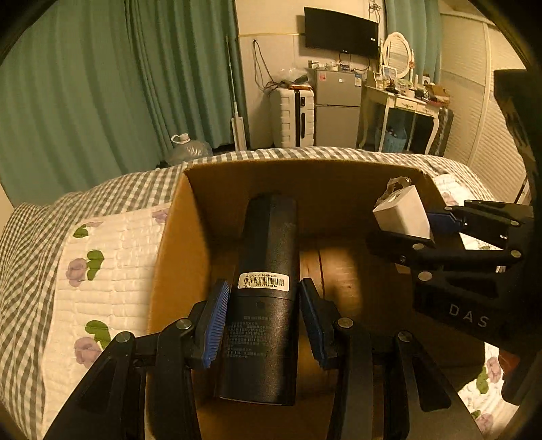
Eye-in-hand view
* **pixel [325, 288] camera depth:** 20.6 centimeters
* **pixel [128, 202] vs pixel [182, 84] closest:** Pixel [128, 202]
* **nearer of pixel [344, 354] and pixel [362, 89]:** Pixel [344, 354]
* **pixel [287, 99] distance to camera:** 129.8 centimeters
